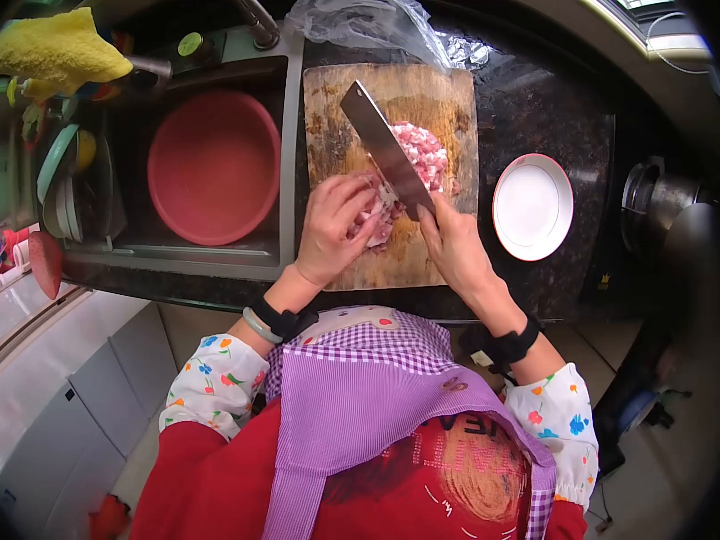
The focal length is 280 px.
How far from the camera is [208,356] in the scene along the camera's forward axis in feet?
0.89

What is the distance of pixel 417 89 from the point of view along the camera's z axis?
32.4cm

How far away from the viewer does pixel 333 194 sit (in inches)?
12.57

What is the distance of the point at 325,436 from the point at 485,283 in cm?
21.2

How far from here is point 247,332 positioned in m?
0.31

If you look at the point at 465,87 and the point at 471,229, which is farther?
the point at 465,87

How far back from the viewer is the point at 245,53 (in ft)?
1.00

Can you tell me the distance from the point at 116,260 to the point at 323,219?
1.697ft

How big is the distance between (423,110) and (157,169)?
53.4 cm

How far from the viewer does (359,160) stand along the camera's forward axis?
365 millimetres

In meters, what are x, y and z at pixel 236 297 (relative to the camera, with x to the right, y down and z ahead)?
(-0.220, 0.049, 0.455)

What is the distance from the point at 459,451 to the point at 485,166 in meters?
0.39

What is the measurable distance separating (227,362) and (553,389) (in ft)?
1.22

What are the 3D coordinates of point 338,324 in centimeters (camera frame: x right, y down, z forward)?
(-3.0, 7.7, 37.9)

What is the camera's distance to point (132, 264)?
0.43 m

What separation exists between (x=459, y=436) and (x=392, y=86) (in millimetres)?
411

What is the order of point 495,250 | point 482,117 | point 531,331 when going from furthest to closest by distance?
point 495,250
point 482,117
point 531,331

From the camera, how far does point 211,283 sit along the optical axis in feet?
1.47

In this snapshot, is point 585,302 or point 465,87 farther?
point 585,302

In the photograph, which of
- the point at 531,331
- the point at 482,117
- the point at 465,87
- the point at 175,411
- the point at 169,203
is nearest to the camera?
the point at 175,411

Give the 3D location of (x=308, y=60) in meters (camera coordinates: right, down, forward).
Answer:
(-0.074, -0.313, 0.318)

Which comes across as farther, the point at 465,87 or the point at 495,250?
the point at 495,250

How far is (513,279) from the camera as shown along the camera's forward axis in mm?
457
